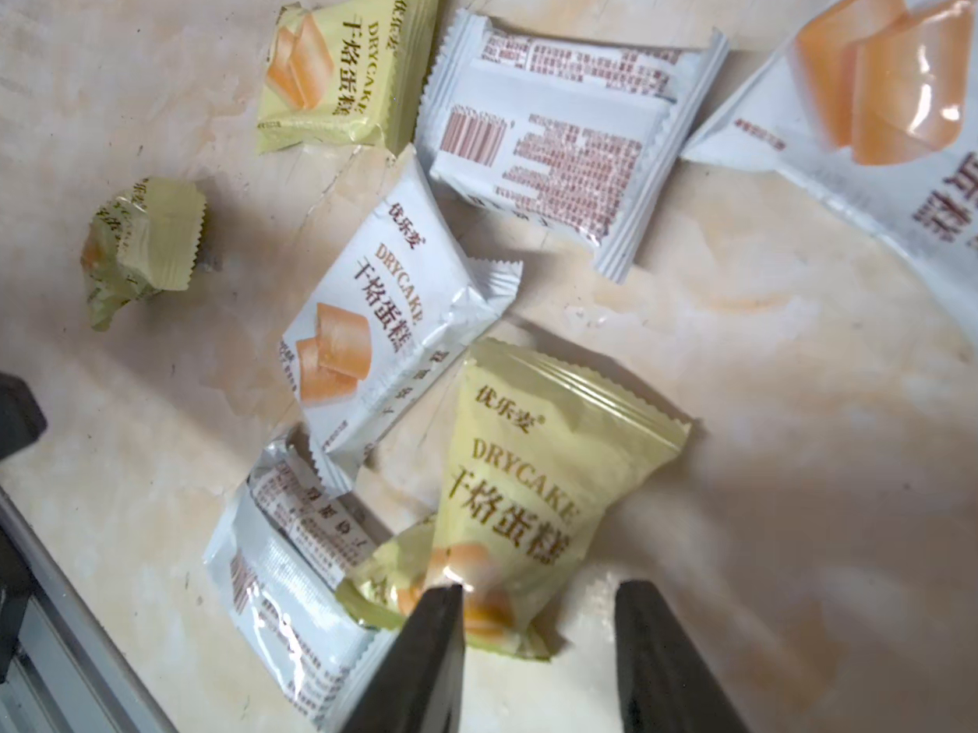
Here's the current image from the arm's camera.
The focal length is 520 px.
How far does the camera sit from the white picture-up packet at x=404, y=301? (in centimetres) 14.5
does the gripper's pointing line pass within 3.5 cm of the white barcode-up packet at x=555, y=126 no
Q: Based on the wrist camera image, which vertical direction must the end effector shift to point directly at the yellow cookie packet at x=347, y=54? up
Which way must you shift to be aligned with the yellow cookie packet at x=347, y=54: left or right? left
what correction lines the end effector up with the white picture-up packet at x=404, y=301? horizontal and vertical
(in centimetres) Use signs: + is left and up. [+3.6, +2.9]
